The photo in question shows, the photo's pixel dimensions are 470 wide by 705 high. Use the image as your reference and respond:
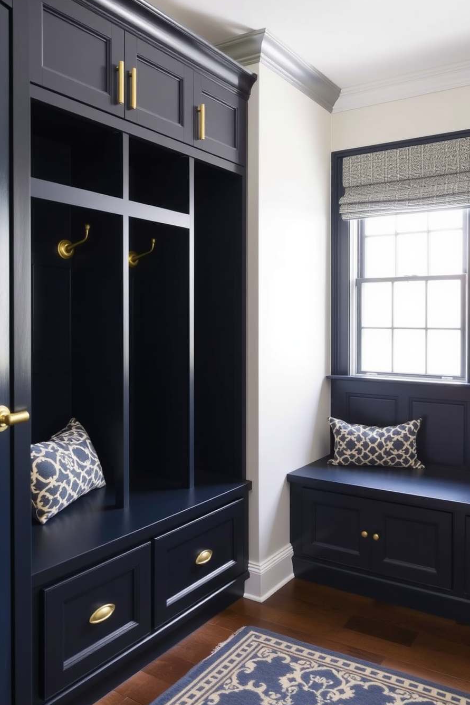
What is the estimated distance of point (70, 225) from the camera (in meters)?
2.66

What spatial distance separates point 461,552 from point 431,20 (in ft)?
7.90

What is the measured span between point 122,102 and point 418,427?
2246 mm

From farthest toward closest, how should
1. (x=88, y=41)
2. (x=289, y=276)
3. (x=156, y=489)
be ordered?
(x=289, y=276), (x=156, y=489), (x=88, y=41)

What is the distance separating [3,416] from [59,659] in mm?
842

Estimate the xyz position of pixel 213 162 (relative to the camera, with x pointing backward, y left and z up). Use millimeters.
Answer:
(-2739, 98, 859)

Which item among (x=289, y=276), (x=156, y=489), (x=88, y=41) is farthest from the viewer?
(x=289, y=276)

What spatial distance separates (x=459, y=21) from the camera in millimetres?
2728

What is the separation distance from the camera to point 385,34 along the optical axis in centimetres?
285

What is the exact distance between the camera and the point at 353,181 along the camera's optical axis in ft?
11.7

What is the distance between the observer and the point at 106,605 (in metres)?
2.12

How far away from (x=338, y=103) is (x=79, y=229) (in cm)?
186

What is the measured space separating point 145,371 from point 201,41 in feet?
4.83

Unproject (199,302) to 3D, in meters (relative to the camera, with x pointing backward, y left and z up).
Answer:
(-3.10, 0.18, 0.26)

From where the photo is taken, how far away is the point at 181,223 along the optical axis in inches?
103

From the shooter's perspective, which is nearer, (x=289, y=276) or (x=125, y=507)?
(x=125, y=507)

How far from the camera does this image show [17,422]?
1.72 metres

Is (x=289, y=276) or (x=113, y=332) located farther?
(x=289, y=276)

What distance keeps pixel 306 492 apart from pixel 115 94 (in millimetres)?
2102

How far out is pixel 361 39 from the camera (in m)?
2.90

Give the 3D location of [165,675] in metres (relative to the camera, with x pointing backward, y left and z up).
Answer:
(-2.32, 0.26, -1.23)

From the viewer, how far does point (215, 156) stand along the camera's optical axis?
9.06ft
